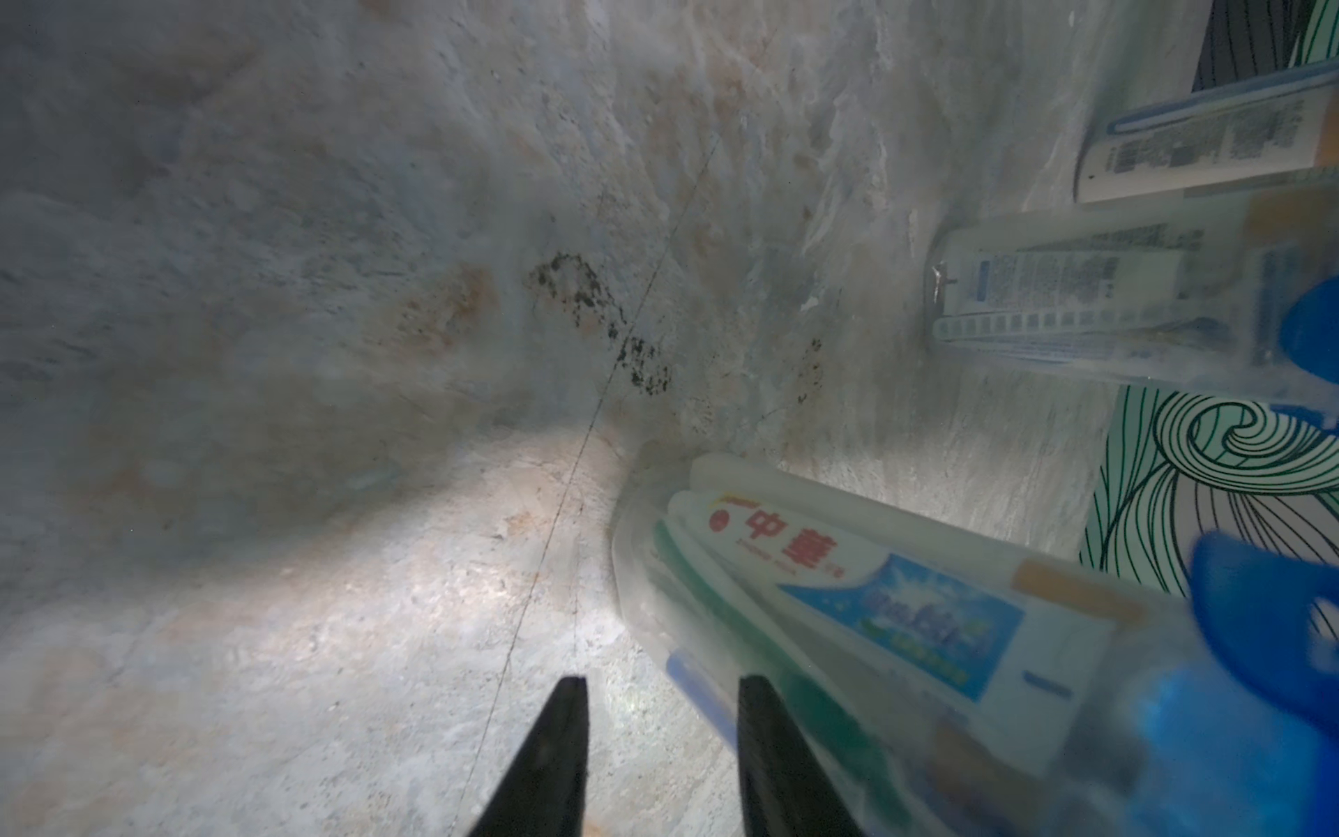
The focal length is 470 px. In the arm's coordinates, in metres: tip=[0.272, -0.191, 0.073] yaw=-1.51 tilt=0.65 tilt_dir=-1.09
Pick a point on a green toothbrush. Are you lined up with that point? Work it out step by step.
Green toothbrush: at (688, 573)
Going straight down, the gripper lands at: (539, 555)
Gap right in the image ≈ 0.028 m
Gap up in the image ≈ 0.003 m
Image right, in the arm's axes = (cos(yaw), sin(yaw)) = (cos(-1.51), sin(-1.51)) = (0.061, -0.998)
Image up, in the arm's axes = (-sin(yaw), cos(yaw)) = (0.998, 0.061)
Move = gap right × image right + gap up × image up = 0.028 × (0.061, -0.998) + 0.003 × (0.998, 0.061) = (0.005, -0.028) m
Target = tip + move = (0.272, -0.191) + (0.005, -0.028) = (0.277, -0.219) m
Length of the move = √(0.005² + (-0.028)²) = 0.028 m
Lined up (within 0.02 m)? 0.028 ≥ 0.02, so no
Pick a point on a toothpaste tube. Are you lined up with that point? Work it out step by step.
Toothpaste tube: at (870, 601)
Going straight down, the gripper lands at: (539, 555)
Gap right in the image ≈ 0.042 m
Gap up in the image ≈ 0.013 m (measured parallel to the ground, though from here the point appears below the landing spot)
Image right, in the arm's axes = (cos(yaw), sin(yaw)) = (cos(-1.51), sin(-1.51)) = (0.061, -0.998)
Image up, in the arm's axes = (-sin(yaw), cos(yaw)) = (0.998, 0.061)
Move = gap right × image right + gap up × image up = 0.042 × (0.061, -0.998) + 0.013 × (0.998, 0.061) = (0.016, -0.041) m
Target = tip + move = (0.272, -0.191) + (0.016, -0.041) = (0.288, -0.232) m
Length of the move = √(0.016² + (-0.041)²) = 0.044 m
Lined up (within 0.02 m)? 0.044 ≥ 0.02, so no
